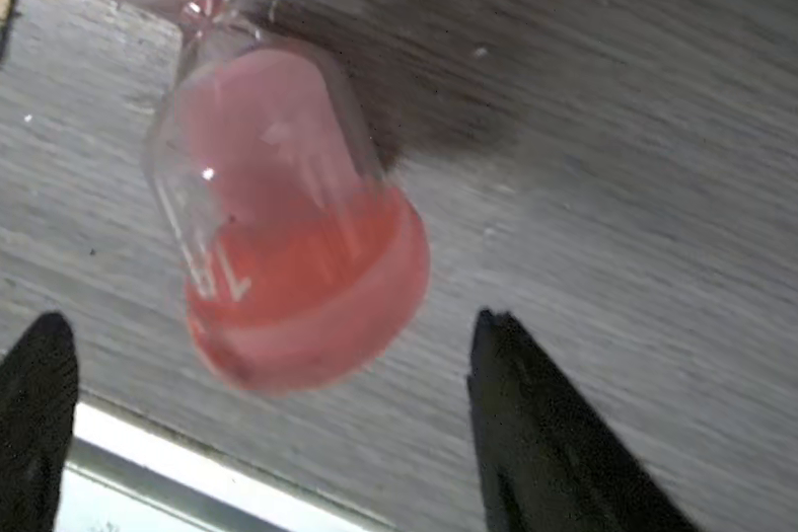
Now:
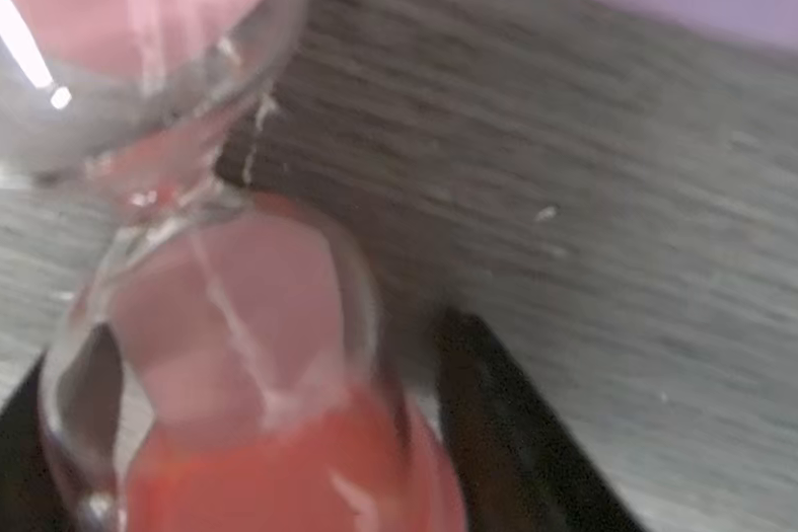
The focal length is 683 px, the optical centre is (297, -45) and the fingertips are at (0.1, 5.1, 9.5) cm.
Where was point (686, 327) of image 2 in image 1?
[582, 148]
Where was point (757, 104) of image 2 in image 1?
out of view
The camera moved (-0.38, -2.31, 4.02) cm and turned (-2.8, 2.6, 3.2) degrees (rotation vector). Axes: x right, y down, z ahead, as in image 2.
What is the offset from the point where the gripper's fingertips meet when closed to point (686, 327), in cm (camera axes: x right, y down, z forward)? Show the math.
Match in image 1: (582, 148)
Lens distortion: small
Corrected for the turn = (582, 148) rotated by (2.8, -2.6, -3.2) degrees = (552, 95)
Parallax in y = 95 - 327 = -232 px
Pixels from centre = 95 - (-45) = 140 px
Depth = (focal length × move down - pixels from centre × move ahead) / parallax = (683 × (-2.31) - 140 × 4.02) / (-232) = (-1577.73 - 562.8) / (-232) = -2140.53 / (-232) = 9.2 cm
Right of the camera ≈ 5.3 cm
Down from the camera ≈ 4.7 cm
From the fingertips = (right, down, depth) - fingertips = (5.3, 4.7, 9.2) - (0.1, 5.1, 9.5) = (5.2, -0.4, -0.3) cm
Would closing now pinch that exact spot? no
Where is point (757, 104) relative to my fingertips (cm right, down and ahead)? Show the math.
Match in image 1: out of view, so can't triangulate
Estimated depth ≈ 8.3 cm
Right of the camera = (x - centre x) × depth / focal length = (757 - 297) × 8.3 / 683 = 5.6 cm
Down from the camera = (y - centre y) × depth / focal length = (104 - (-45)) × 8.3 / 683 = 1.8 cm
From the fingertips = (right, down, depth) - fingertips = (5.6, 1.8, 8.3) - (0.1, 5.1, 9.5) = (5.5, -3.3, -1.2) cm
Would closing now pinch that exact spot? no
